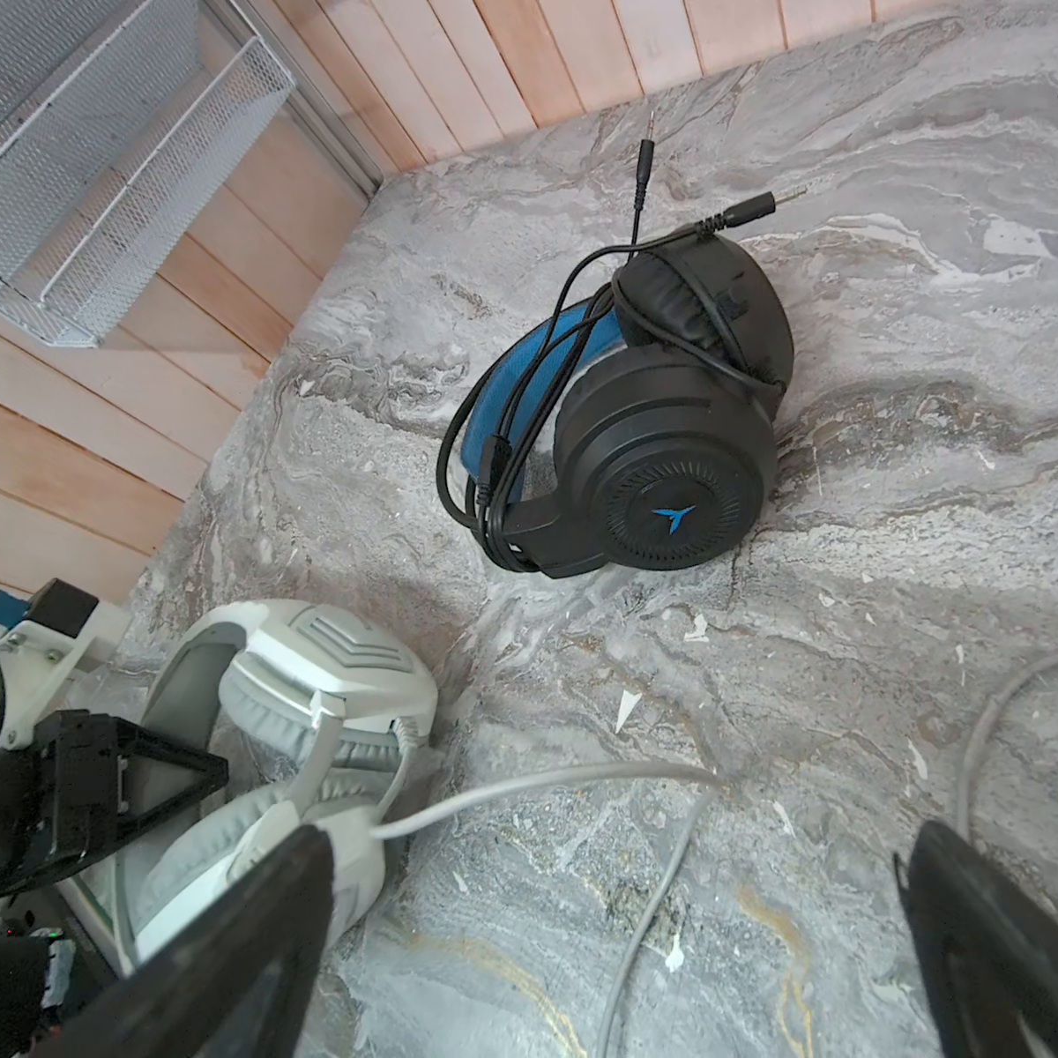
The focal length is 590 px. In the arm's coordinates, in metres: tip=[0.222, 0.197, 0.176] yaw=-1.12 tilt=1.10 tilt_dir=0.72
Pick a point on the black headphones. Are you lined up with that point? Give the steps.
Black headphones: at (677, 336)
Going straight down, the gripper lands at: (817, 890)
Offset right in the picture ≈ -0.004 m
Offset up in the picture ≈ 0.184 m
Picture right, in the arm's axes = (cos(yaw), sin(yaw)) = (cos(-1.12), sin(-1.12)) = (0.436, -0.900)
Picture up, in the arm's axes = (-sin(yaw), cos(yaw)) = (0.900, 0.436)
Move = offset right × picture right + offset up × picture up = -0.004 × (0.436, -0.900) + 0.184 × (0.900, 0.436) = (0.164, 0.084) m
Goal = tip + move = (0.222, 0.197) + (0.164, 0.084) = (0.386, 0.281) m
Length of the move = √(0.164² + 0.084²) = 0.184 m
Lined up (within 0.02 m)? 0.184 ≥ 0.02, so no
